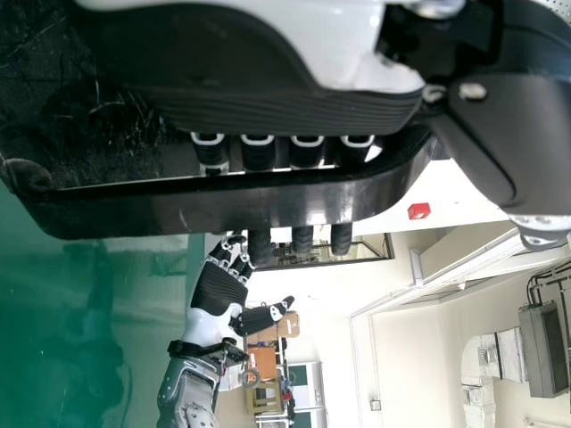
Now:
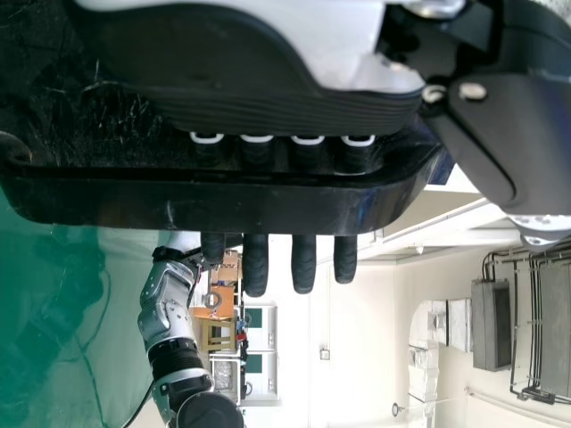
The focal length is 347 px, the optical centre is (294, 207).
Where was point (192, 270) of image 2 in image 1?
[214, 365]
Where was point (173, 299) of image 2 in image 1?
[195, 402]
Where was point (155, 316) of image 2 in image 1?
[175, 425]
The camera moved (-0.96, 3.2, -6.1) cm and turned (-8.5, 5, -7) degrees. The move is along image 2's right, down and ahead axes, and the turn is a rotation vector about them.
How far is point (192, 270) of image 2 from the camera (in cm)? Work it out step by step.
In image 1: (214, 365)
Lens distortion: too large to triangulate
Estimated depth ≈ 45.8 cm
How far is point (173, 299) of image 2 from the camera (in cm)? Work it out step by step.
In image 1: (195, 402)
Lens distortion: too large to triangulate
Estimated depth ≈ 41.0 cm
